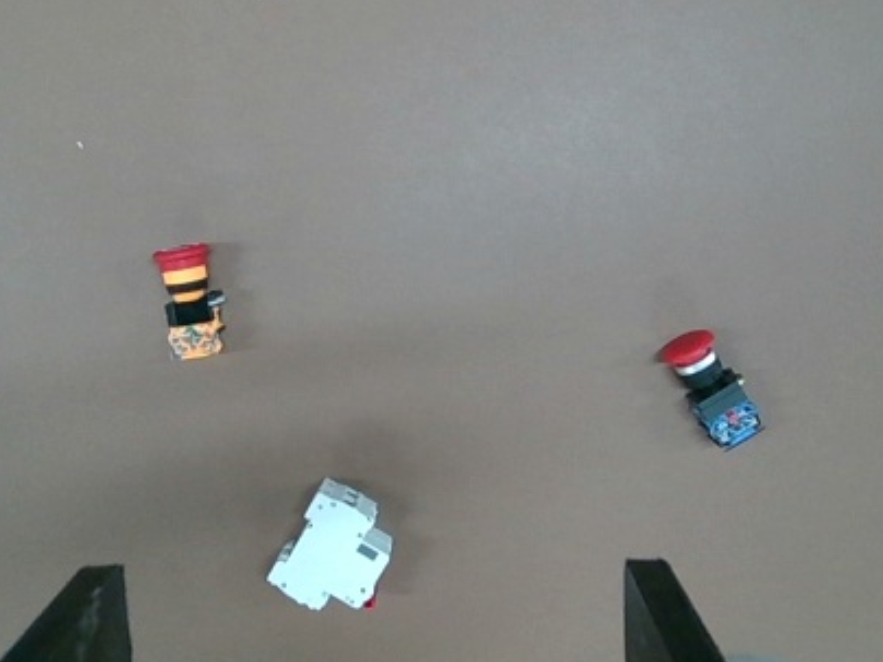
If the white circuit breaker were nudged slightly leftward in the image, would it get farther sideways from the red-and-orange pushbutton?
no
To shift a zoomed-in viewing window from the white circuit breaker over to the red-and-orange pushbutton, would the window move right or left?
left
